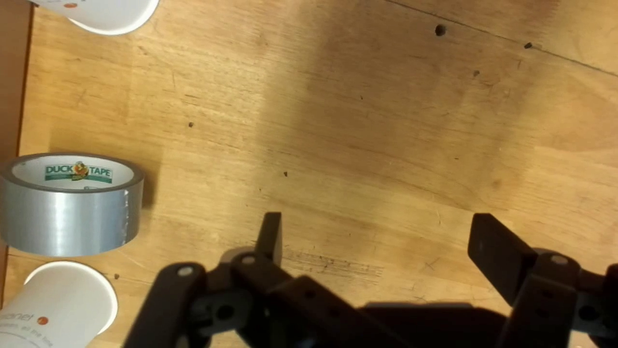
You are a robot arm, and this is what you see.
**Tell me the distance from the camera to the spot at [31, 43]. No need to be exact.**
The depth of the spot at [31, 43] is 28 centimeters.

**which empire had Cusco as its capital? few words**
The Inca Empire

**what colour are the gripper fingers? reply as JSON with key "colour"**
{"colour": "black"}

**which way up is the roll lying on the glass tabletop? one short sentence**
The tabletop is wood, not glass, and the roll is lying flat with its hole facing up.

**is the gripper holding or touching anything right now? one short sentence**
No, the gripper is open with nothing between its fingers.

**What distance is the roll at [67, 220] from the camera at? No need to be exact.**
The distance from the camera to the roll at [67, 220] is 23 centimeters.

